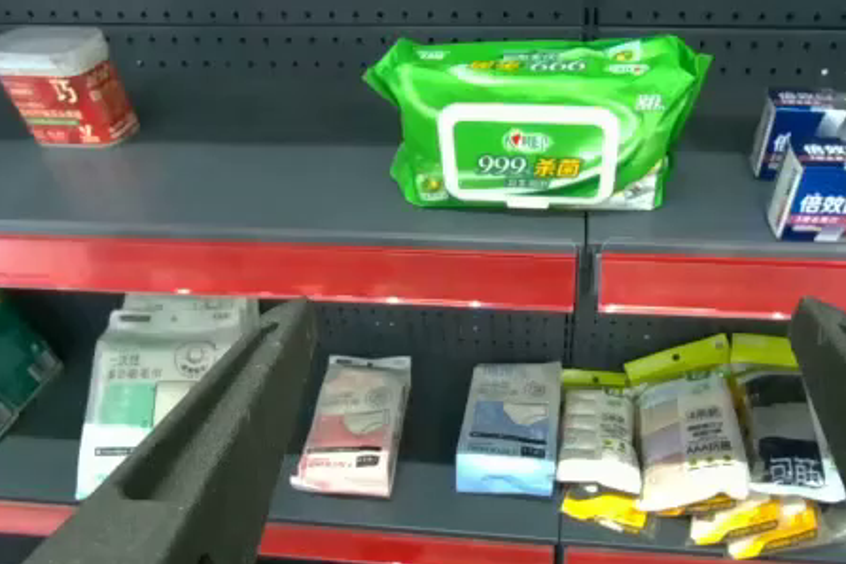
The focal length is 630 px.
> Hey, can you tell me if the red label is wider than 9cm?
No.
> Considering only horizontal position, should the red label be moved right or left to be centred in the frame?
Right.
